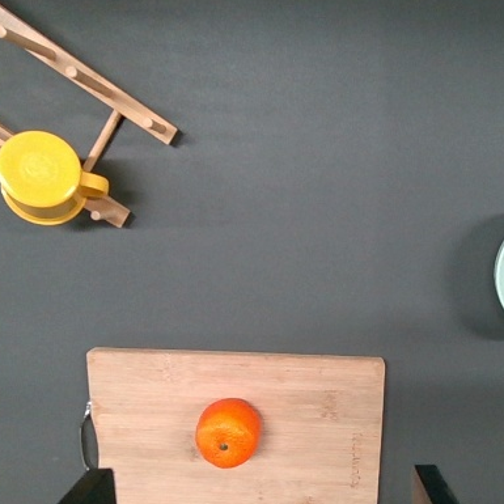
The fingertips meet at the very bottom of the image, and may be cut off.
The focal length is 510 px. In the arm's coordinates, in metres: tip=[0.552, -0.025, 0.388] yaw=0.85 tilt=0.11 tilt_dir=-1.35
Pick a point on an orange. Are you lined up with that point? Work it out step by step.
Orange: at (228, 432)
Going straight down, the gripper lands at: (313, 299)
Gap right in the picture ≈ -0.086 m
Gap up in the picture ≈ -0.126 m
Picture right, in the arm's axes = (cos(yaw), sin(yaw)) = (cos(0.85), sin(0.85)) = (0.660, 0.751)
Picture up, in the arm's axes = (-sin(yaw), cos(yaw)) = (-0.751, 0.660)
Move = gap right · picture right + gap up · picture up = -0.086 · (0.660, 0.751) + (-0.126) · (-0.751, 0.660) = (0.038, -0.148) m
Target = tip + move = (0.552, -0.025) + (0.038, -0.148) = (0.590, -0.173) m
Length of the move = √(0.038² + (-0.148)²) = 0.153 m
Lined up (within 0.02 m)? 0.153 ≥ 0.02, so no
